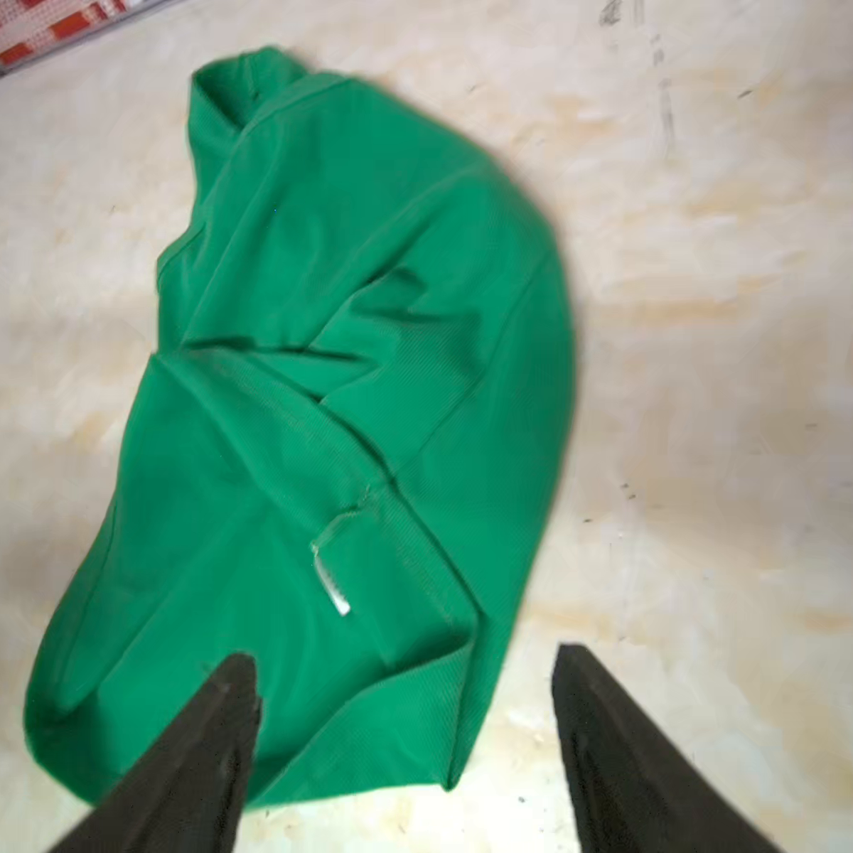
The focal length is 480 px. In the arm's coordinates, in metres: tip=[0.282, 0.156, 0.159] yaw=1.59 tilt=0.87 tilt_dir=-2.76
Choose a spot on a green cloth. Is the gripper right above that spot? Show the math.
Green cloth: pixel (346, 431)
Spot straight below the gripper: (523, 632)
Error right in the picture ~ -0.084 m
Error up in the picture ~ 0.097 m
Picture right, in the arm's axes = (cos(yaw), sin(yaw)) = (cos(1.59), sin(1.59)) = (-0.019, 1.000)
Picture up, in the arm's axes = (-sin(yaw), cos(yaw)) = (-1.000, -0.019)
Move = error right * picture right + error up * picture up = -0.084 * (-0.019, 1.000) + 0.097 * (-1.000, -0.019) = (-0.095, -0.086) m
Target = tip + move = (0.282, 0.156) + (-0.095, -0.086) = (0.187, 0.070) m
Distance to move = sqrt((-0.095)**2 + (-0.086)**2) = 0.128 m
Lined up (within 0.02 m)? 0.128 >= 0.02, so no
